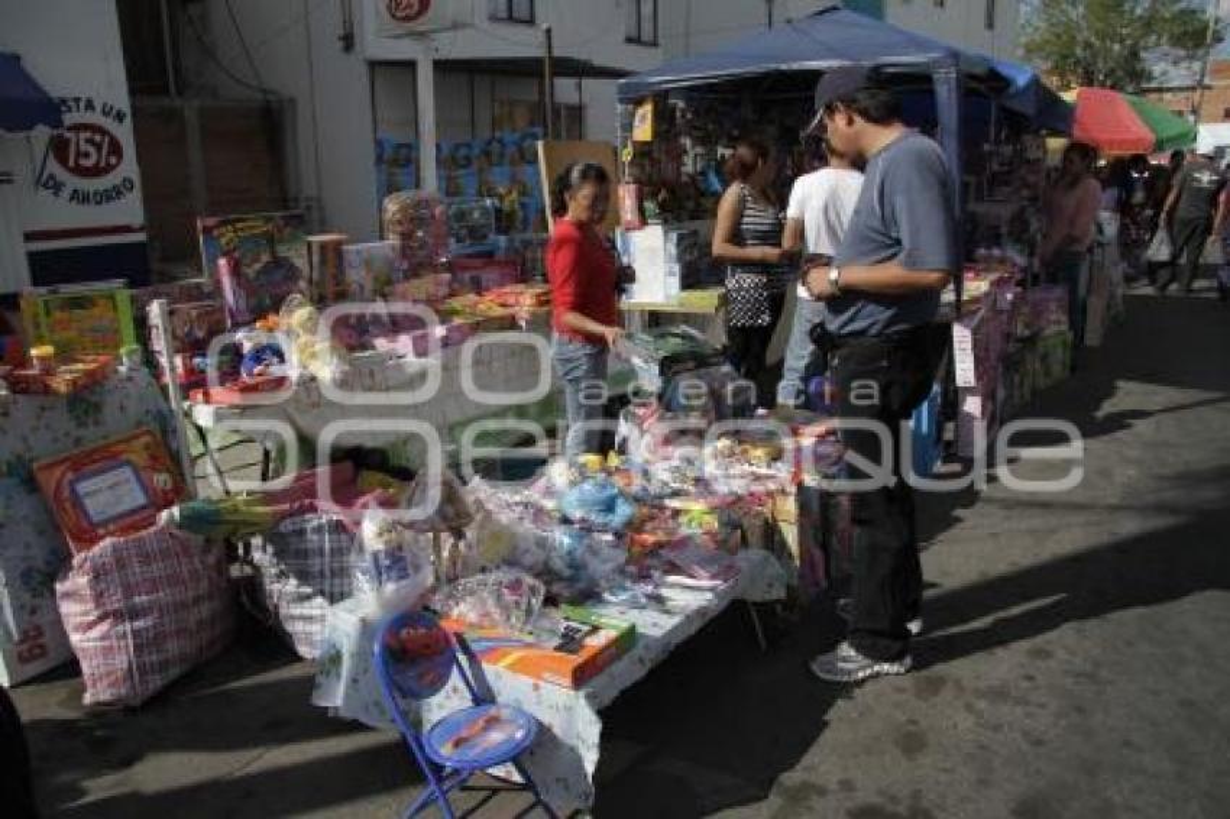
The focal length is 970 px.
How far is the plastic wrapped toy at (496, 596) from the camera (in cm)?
319.3
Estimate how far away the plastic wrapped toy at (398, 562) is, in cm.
325.2
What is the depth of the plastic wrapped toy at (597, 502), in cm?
394.3
